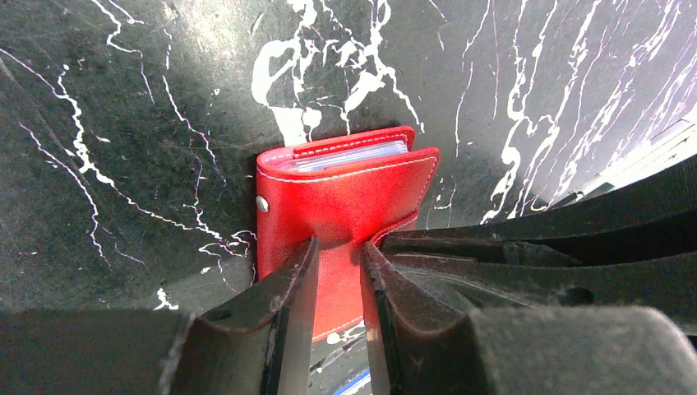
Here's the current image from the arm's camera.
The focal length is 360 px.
my fingertips and the card holder at column 345, row 193: how far apart?
=> 23 millimeters
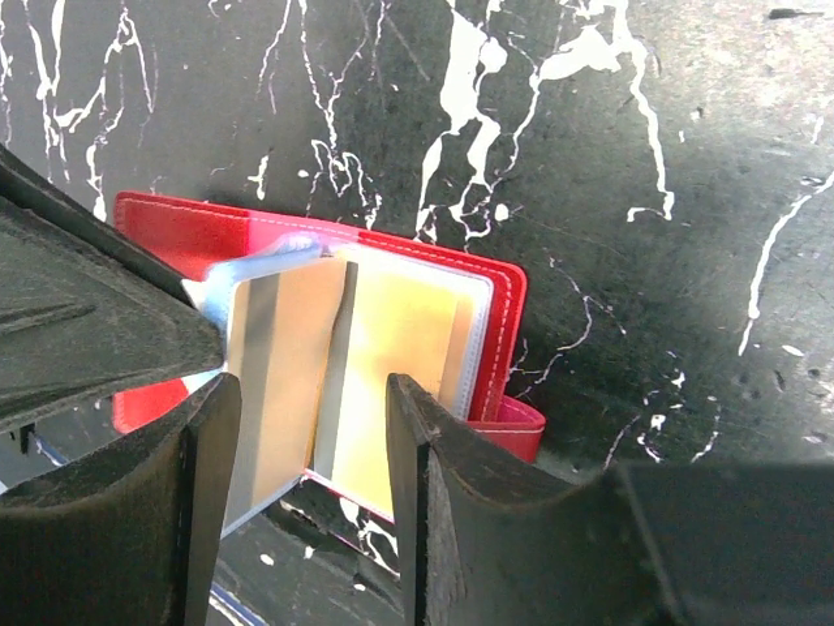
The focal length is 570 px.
my fingertips and the gold card at column 288, row 351: how far apart?
(A) 28 millimeters (B) 48 millimeters
=> (A)
